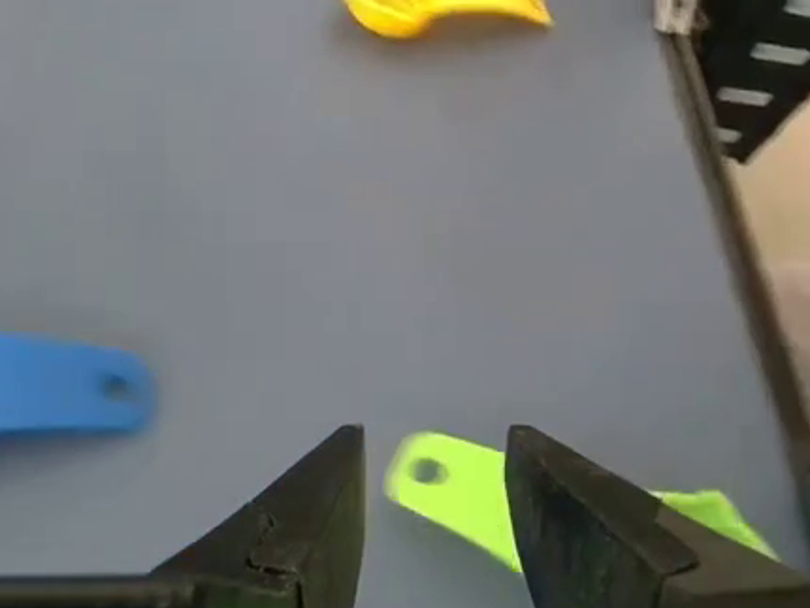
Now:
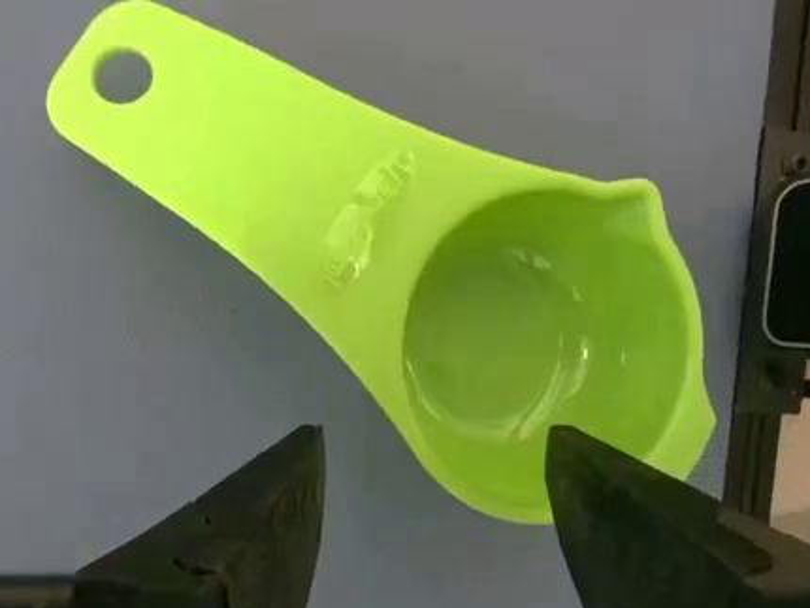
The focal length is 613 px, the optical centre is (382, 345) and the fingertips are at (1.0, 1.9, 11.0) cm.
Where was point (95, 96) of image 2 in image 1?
[412, 481]
